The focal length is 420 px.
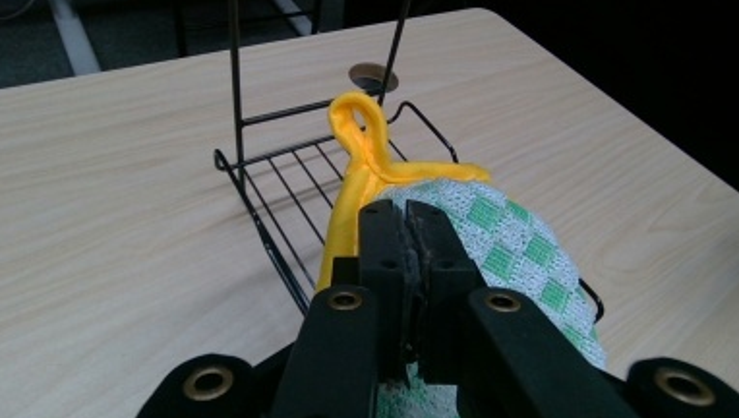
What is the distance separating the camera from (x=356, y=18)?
53.00 inches

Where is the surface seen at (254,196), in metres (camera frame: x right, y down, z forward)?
(-0.081, -0.009, 0.294)

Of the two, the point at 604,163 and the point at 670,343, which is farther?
the point at 604,163

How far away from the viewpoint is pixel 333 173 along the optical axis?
32.4 cm

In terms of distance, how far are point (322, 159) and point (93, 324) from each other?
0.607 feet

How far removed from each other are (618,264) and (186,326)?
308 mm

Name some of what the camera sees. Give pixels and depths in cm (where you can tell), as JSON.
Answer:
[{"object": "pot holder", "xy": [509, 238], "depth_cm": 13.7}, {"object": "black wire rack", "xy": [283, 180]}]

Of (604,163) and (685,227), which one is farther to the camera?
(604,163)

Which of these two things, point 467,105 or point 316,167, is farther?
point 467,105

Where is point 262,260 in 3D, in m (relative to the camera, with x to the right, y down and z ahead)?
(-0.068, 0.032, 0.265)

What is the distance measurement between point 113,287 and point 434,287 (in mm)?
224

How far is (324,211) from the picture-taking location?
0.981 feet

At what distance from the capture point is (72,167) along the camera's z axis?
11.03 inches

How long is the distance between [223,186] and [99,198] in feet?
0.255

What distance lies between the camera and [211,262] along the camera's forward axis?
0.258 m

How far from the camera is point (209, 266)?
0.256 m

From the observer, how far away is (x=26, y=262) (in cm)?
23.5

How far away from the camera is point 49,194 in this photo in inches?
10.41
